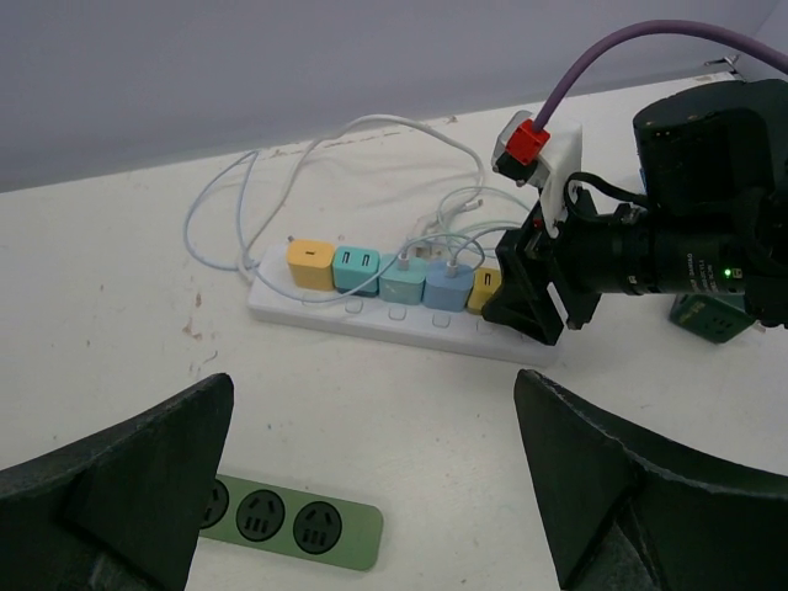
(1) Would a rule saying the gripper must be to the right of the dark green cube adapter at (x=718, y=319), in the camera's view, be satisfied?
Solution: No.
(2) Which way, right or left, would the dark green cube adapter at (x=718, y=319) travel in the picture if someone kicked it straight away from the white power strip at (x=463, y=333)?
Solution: Right.
